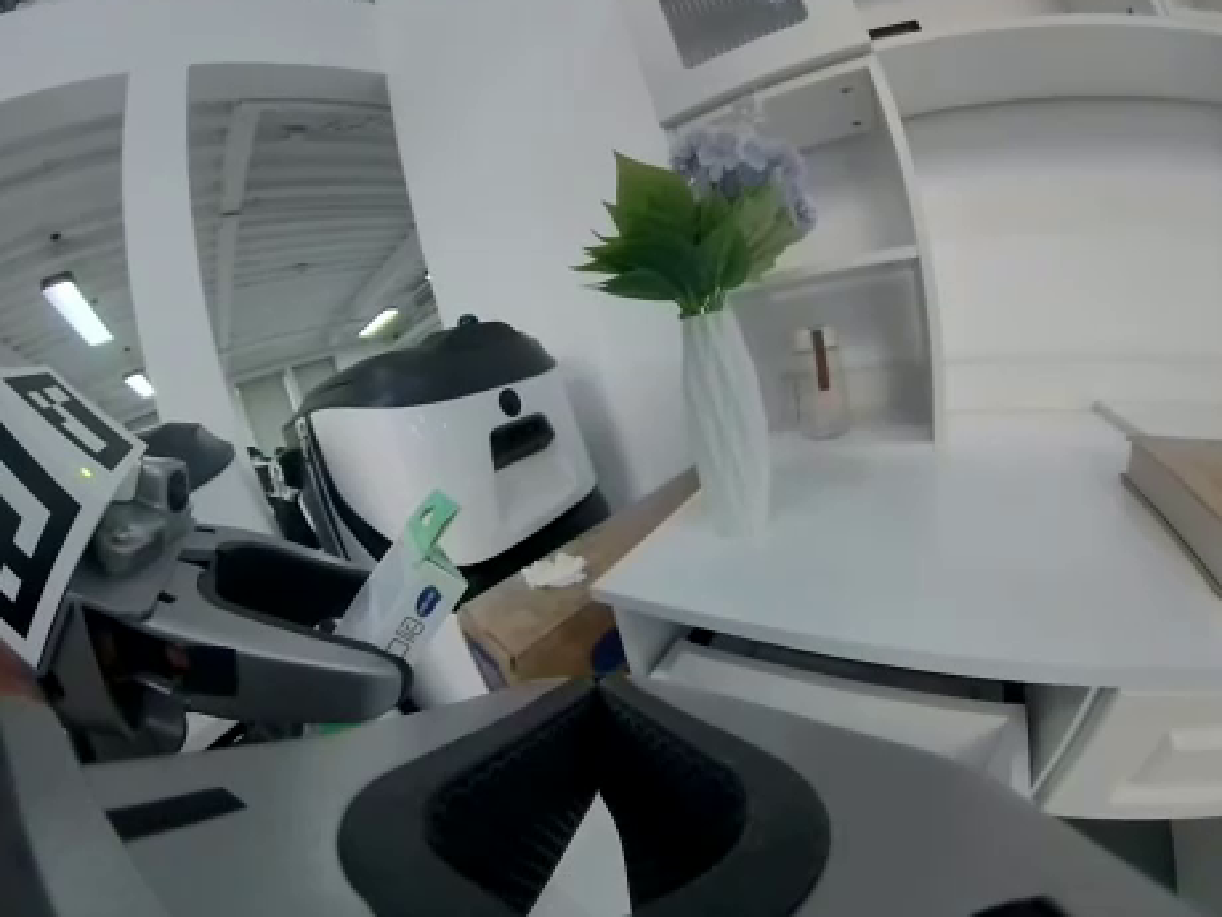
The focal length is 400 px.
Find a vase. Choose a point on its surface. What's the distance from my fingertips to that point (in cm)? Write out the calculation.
Where the fingertips would meet: pixel (584, 666), depth: about 10.7 cm
Vase: pixel (718, 381), depth: about 33.0 cm
Ahead = object depth - fingertip depth = 33.0 - 10.7 = 22.3 cm
Right of the fingertips: about 10.0 cm
Down from the fingertips: about -13.5 cm
Straight-line distance = sqrt(ahead^2 + right^2 + down^2) = sqrt(22.3^2 + 10.0^2 + (-13.5)^2) = 27.9 cm
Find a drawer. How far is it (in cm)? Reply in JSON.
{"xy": [819, 697], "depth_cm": 31.8}
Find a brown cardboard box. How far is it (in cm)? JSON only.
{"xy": [524, 636], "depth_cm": 44.7}
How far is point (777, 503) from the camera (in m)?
0.423
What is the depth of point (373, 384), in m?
0.623
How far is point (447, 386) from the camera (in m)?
0.649
